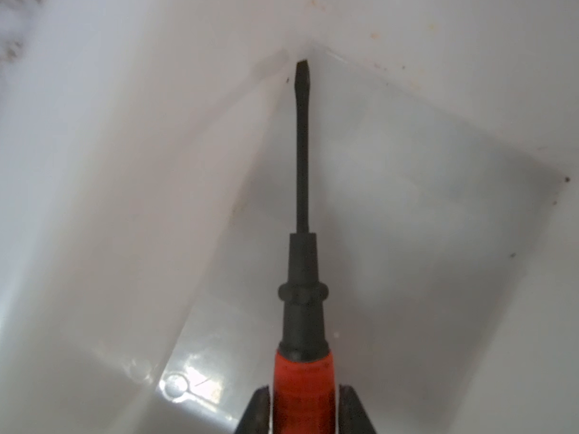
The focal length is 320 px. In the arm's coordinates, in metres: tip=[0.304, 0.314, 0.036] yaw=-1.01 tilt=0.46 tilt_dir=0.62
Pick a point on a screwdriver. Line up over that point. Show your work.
Screwdriver: at (304, 361)
Spot straight below the gripper: (301, 405)
Gap right in the image ≈ 0.002 m
Gap up in the image ≈ 0.018 m
Image right, in the arm's axes = (cos(yaw), sin(yaw)) = (cos(-1.01), sin(-1.01)) = (0.532, -0.847)
Image up, in the arm's axes = (-sin(yaw), cos(yaw)) = (0.847, 0.532)
Move = gap right · image right + gap up · image up = 0.002 · (0.532, -0.847) + 0.018 · (0.847, 0.532) = (0.016, 0.008) m
Goal = tip + move = (0.304, 0.314) + (0.016, 0.008) = (0.320, 0.322) m
Length of the move = √(0.016² + 0.008²) = 0.018 m
Already lined up (within 0.02 m)? 0.018 < 0.02, so yes
